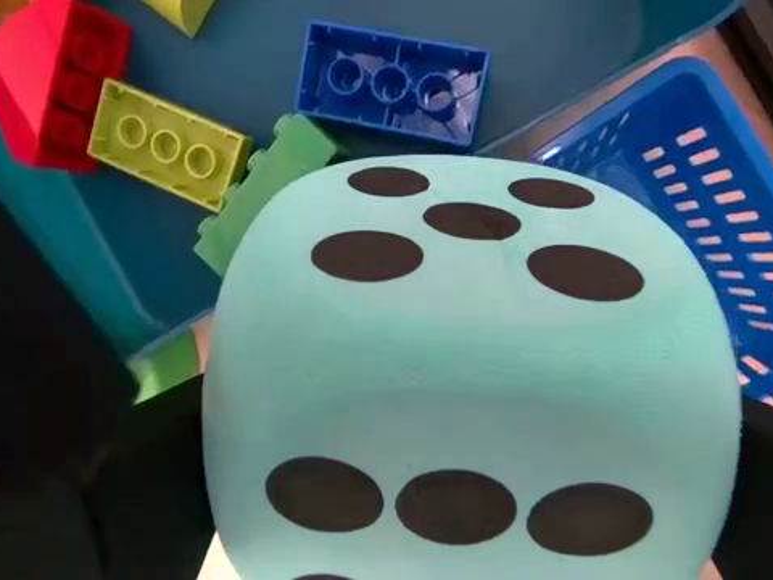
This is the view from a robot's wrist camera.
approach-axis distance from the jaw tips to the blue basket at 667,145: 8 centimeters
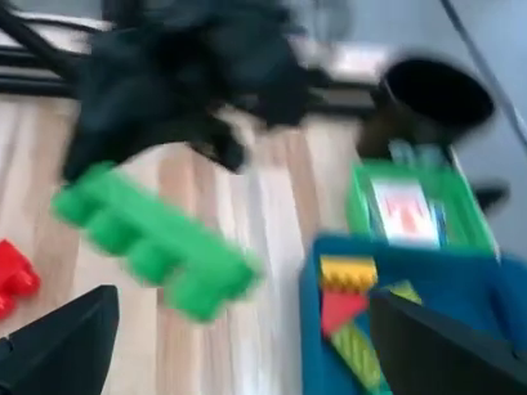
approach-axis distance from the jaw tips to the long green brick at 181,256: 8 centimeters
